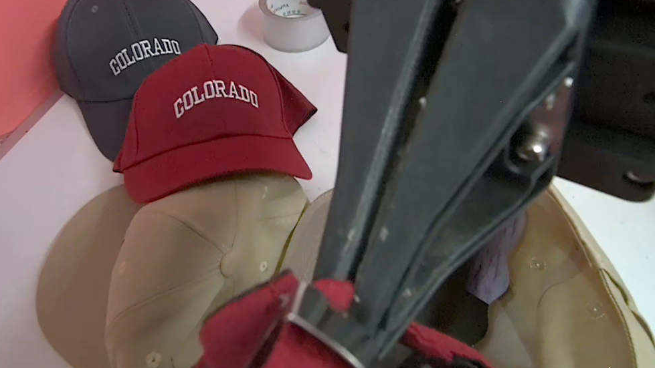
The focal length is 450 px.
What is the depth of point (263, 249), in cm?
34.6
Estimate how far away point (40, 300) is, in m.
0.385
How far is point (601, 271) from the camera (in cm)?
23.3
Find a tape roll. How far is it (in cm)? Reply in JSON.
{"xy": [296, 30], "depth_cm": 59.2}
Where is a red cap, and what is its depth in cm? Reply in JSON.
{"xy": [216, 116], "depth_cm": 41.0}
